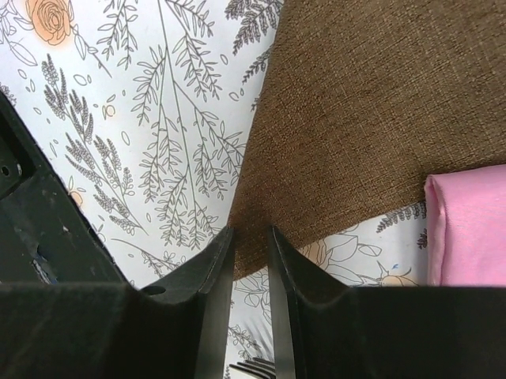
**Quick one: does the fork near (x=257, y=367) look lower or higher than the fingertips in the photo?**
Lower.

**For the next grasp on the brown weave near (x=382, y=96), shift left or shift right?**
Right.

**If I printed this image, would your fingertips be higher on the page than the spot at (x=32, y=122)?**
No.

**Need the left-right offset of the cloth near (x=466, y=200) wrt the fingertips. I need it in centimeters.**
Right: 7.9cm.

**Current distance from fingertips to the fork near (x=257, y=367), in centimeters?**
9.7cm.

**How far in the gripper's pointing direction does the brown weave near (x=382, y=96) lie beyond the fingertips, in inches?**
1.0in.

